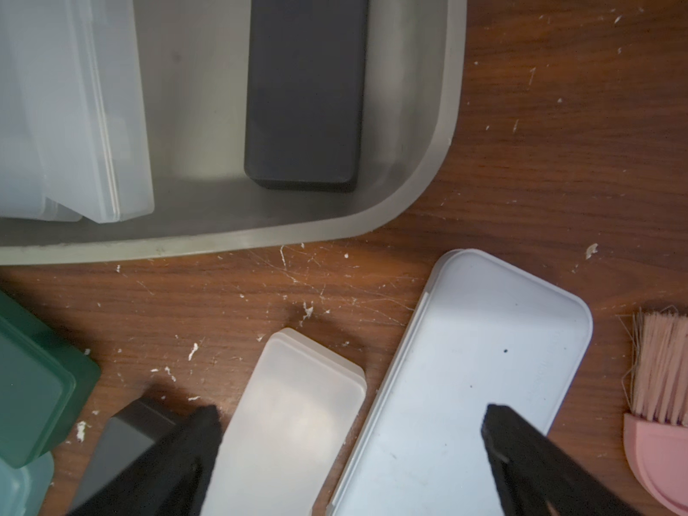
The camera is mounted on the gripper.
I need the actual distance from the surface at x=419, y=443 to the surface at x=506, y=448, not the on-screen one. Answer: Straight line: 10.2 centimeters.
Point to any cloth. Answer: I can't tell, because I don't see any cloth.
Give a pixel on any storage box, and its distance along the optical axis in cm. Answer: x=181, y=244, 13.6 centimeters
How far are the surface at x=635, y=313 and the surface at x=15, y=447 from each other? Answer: Around 41.3 centimeters.
